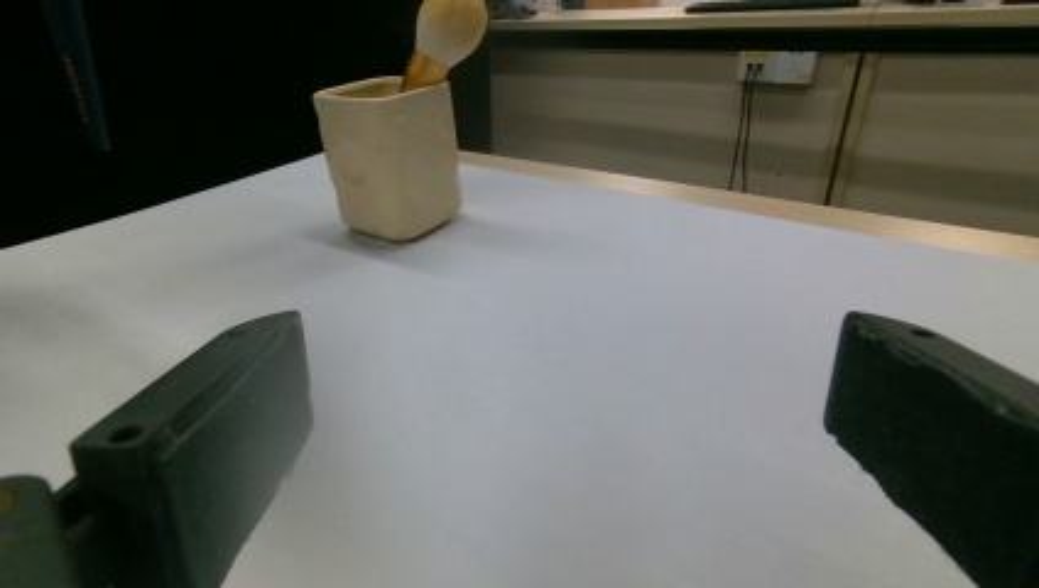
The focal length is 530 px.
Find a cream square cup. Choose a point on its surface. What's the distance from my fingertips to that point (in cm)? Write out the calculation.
Where the fingertips would meet: at (560, 324), depth ≈ 11.2 cm
Cream square cup: at (388, 128), depth ≈ 36.3 cm
Forward = object depth - fingertip depth = 36.3 - 11.2 = 25.1 cm
Right of the fingertips ≈ -9.7 cm
Down from the fingertips ≈ -11.9 cm
Total distance = √(forward² + right² + down²) = √(25.1² + (-9.7)² + (-11.9)²) = 29.4 cm
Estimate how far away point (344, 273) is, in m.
0.374
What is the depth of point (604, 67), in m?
1.511
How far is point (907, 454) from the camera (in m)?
0.073
